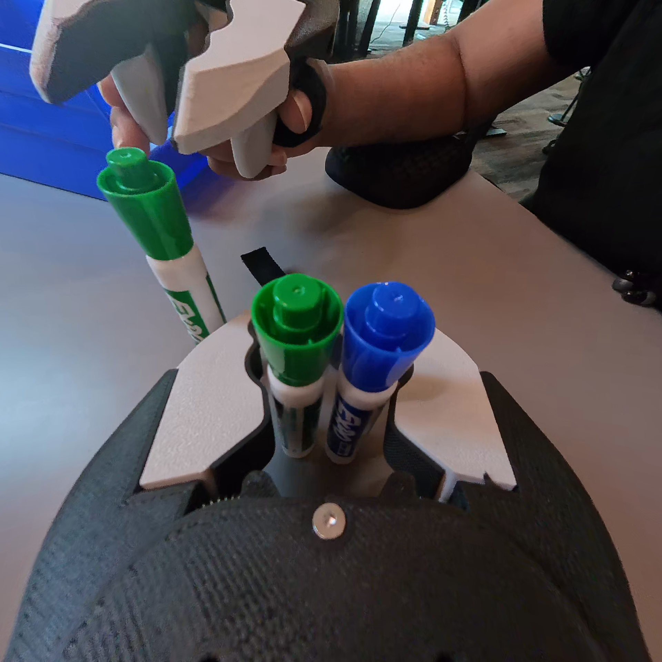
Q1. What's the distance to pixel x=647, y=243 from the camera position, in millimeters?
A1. It's about 231 mm away.

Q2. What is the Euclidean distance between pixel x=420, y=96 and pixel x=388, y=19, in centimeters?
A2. My estimate is 461.3 cm.

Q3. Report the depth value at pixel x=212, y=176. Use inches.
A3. 11.3 in or so.

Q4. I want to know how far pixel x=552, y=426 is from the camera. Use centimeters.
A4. About 17.1 cm from the camera.

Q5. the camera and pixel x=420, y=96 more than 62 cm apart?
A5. no

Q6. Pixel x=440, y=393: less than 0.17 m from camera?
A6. yes

